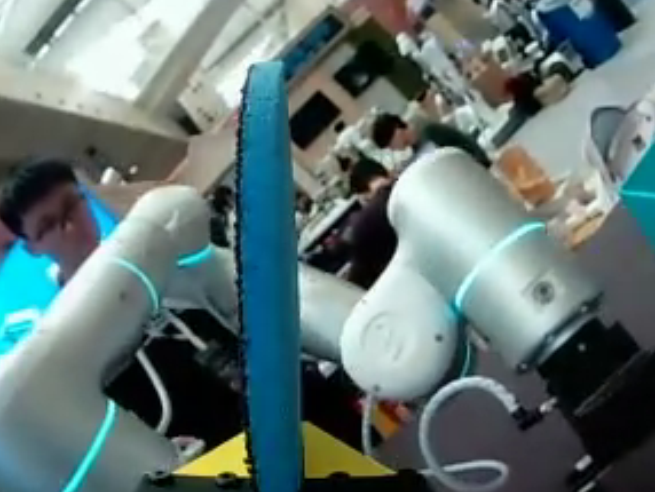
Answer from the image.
Which is more close to camera, the insole at (264, 262) or the spot at pixel (385, 72)?
A. the insole at (264, 262)
B. the spot at pixel (385, 72)
A. the insole at (264, 262)

how far apart the insole at (264, 262) and the spot at pixel (385, 72)
A. 67.8 feet
B. 13.7 feet
C. 39.8 feet
D. 23.4 feet
D. 23.4 feet

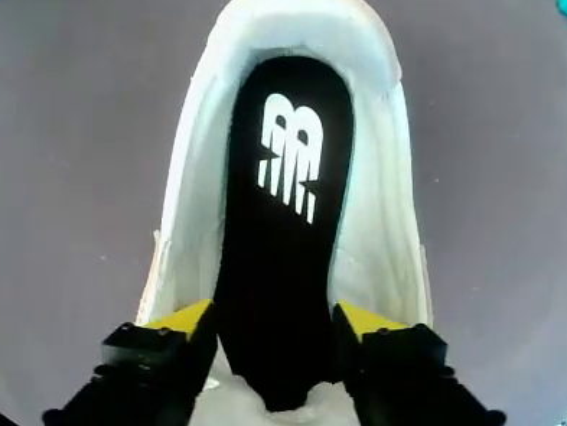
Which is more close to camera, the spot at pixel (124, 303) or the spot at pixel (455, 117)?
A. the spot at pixel (455, 117)
B. the spot at pixel (124, 303)
A. the spot at pixel (455, 117)

how far apart the spot at pixel (455, 117) and the spot at pixel (455, 296)
A. 0.8 feet
B. 0.3 feet
C. 0.4 feet
D. 1.3 feet
C. 0.4 feet

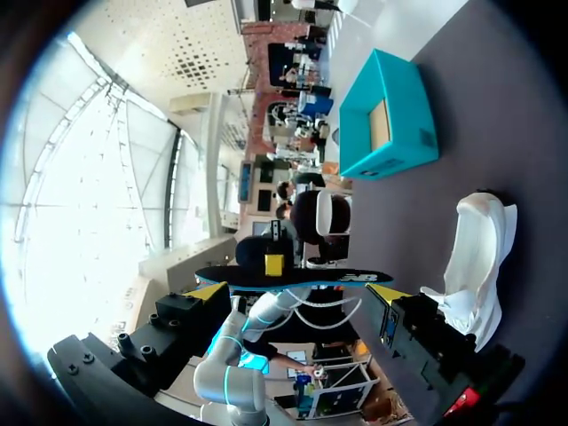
Which is more close to camera, the spot at pixel (382, 230) or the spot at pixel (224, 292)?
A. the spot at pixel (224, 292)
B. the spot at pixel (382, 230)
A. the spot at pixel (224, 292)

how far apart the spot at pixel (382, 195) and the spot at pixel (382, 230)
A. 0.8 feet
B. 0.1 feet
C. 0.4 feet
D. 0.2 feet
C. 0.4 feet

